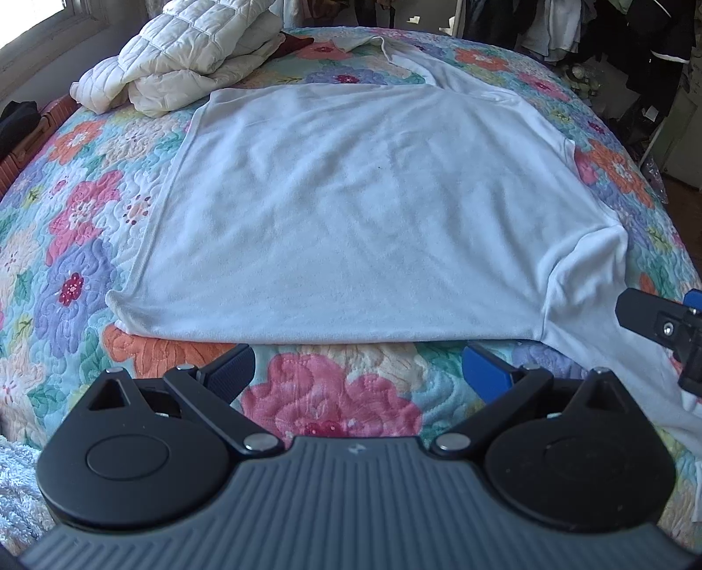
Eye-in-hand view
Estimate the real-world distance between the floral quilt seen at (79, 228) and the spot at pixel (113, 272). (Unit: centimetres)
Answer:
Around 13.4cm, point to point.
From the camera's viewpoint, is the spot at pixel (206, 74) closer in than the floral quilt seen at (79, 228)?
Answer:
No.
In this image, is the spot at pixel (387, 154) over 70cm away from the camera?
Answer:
No.
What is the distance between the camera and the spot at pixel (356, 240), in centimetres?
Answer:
Roughly 34.6cm from the viewpoint.
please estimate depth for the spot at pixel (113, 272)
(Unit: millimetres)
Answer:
The camera is 315mm from the spot at pixel (113, 272).
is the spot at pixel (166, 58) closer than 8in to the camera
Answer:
No.
